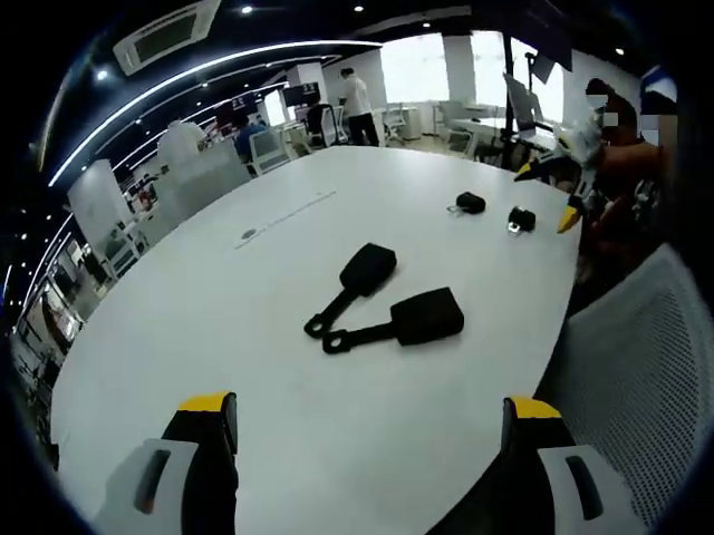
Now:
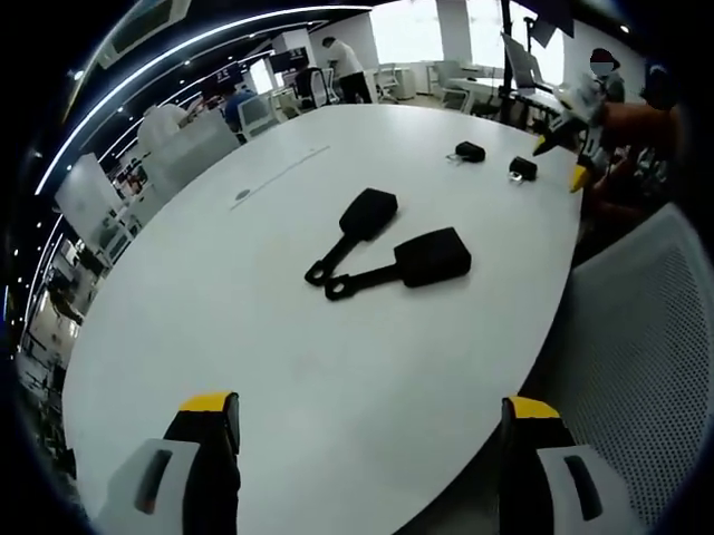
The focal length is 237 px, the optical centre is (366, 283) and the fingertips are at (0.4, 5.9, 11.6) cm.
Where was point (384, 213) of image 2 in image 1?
[383, 269]
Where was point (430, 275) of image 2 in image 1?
[424, 335]
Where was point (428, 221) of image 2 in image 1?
[426, 277]
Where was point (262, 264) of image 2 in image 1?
[263, 309]
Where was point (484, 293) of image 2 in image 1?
[475, 352]
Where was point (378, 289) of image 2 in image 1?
[374, 345]
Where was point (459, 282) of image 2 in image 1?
[451, 341]
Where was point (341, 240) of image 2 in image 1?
[341, 294]
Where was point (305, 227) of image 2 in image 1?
[307, 277]
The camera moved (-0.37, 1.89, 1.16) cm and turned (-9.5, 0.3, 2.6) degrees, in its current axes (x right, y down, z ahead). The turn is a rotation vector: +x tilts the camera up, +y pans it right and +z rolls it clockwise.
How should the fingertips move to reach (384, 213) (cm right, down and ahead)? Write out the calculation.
Same point in image 1: (383, 269)
Lens distortion: too large to triangulate
Depth by eye ~ 29.2 cm
Right of the camera ~ 2.2 cm
Down from the camera ~ -8.9 cm
Offset = (right, down, depth) - fingertips = (2.2, -8.9, 29.2) - (0.4, 5.9, 11.6) = (1.8, -14.8, 17.6) cm
Would the fingertips close on that exact spot? no
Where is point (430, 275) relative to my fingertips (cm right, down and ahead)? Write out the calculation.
Same point in image 1: (424, 335)
Lens distortion: too large to triangulate
Depth by eye ~ 23.1 cm
Right of the camera = (x - centre x) * depth / focal length = (430 - 366) * 23.1 / 237 = 6.2 cm
Down from the camera = (y - centre y) * depth / focal length = (275 - 283) * 23.1 / 237 = -0.8 cm
Offset = (right, down, depth) - fingertips = (6.2, -0.8, 23.1) - (0.4, 5.9, 11.6) = (5.8, -6.7, 11.5) cm
Would the fingertips close on that exact spot? no
